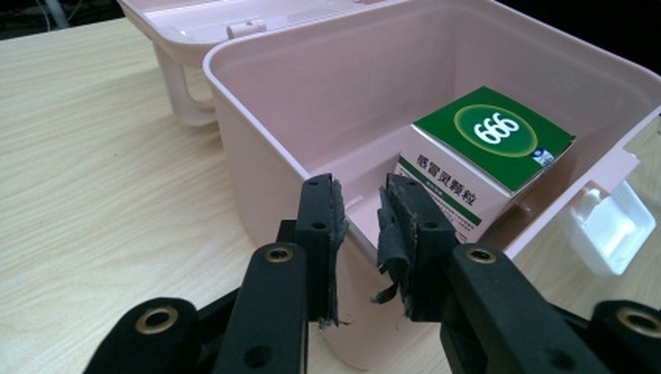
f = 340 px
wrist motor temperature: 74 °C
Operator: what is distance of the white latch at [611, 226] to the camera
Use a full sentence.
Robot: From where the picture was taken, the white latch at [611, 226] is about 14.4 centimetres away.
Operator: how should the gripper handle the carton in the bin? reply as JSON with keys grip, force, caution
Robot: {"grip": "pinch across two opposite side faces", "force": "light", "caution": "thin cardboard can crush, and keep the fingers clear of the bin walls"}
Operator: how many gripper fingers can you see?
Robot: There are two gripper fingers in view.
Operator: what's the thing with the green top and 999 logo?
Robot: a box of cold medicine granules
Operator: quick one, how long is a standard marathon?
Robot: about 42.2 km
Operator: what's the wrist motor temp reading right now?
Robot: The wrist motor is reading 74 °C.
